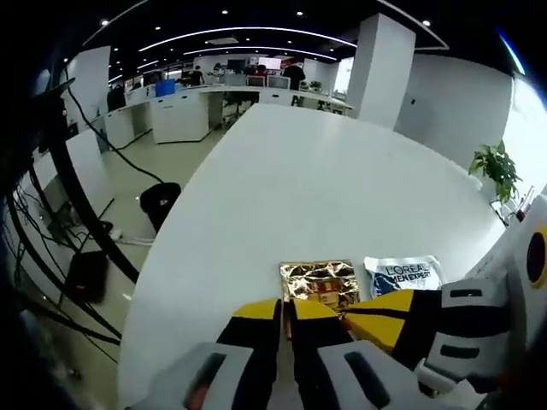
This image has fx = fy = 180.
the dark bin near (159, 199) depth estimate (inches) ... 37
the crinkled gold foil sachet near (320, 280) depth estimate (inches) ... 5
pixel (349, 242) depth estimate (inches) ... 7
